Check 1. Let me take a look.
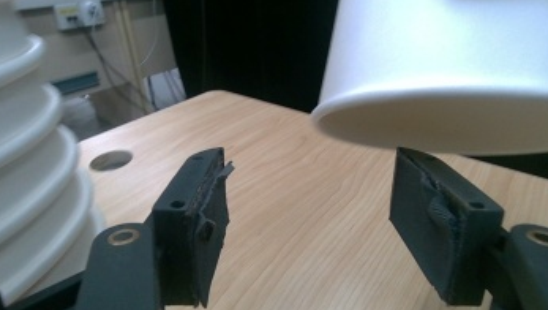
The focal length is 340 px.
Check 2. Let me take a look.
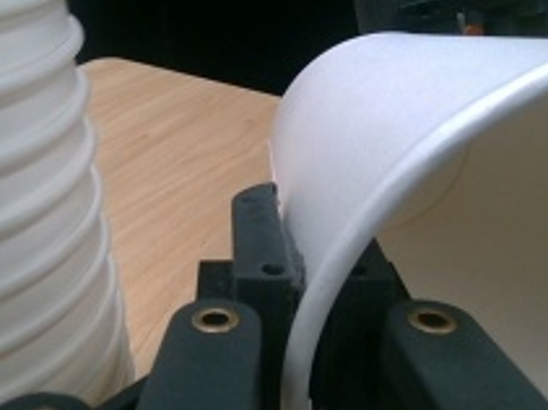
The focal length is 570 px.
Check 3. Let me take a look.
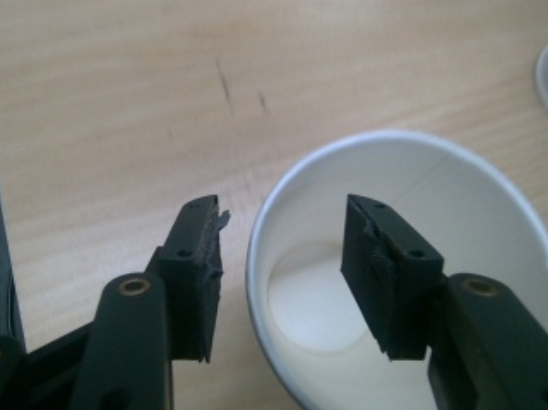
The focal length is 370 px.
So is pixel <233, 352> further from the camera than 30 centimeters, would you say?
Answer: No
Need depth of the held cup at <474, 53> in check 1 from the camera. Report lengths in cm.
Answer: 8.3 centimeters
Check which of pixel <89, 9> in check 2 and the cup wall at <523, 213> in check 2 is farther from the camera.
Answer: Pixel <89, 9> in check 2
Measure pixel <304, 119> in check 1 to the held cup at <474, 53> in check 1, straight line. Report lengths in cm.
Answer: 41.9 centimeters
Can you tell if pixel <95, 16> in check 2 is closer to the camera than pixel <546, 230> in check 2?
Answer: No
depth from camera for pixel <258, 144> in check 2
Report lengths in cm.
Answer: 47.9 centimeters
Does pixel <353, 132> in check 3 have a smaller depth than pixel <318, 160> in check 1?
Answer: Yes
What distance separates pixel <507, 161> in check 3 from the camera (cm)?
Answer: 25.0 centimeters
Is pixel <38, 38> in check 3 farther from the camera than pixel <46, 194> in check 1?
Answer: Yes
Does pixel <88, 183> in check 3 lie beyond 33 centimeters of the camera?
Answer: No
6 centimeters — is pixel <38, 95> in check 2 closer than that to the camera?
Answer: No
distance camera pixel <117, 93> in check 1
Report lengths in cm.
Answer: 169.2 centimeters
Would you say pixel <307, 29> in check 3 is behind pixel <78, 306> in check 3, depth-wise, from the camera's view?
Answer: Yes
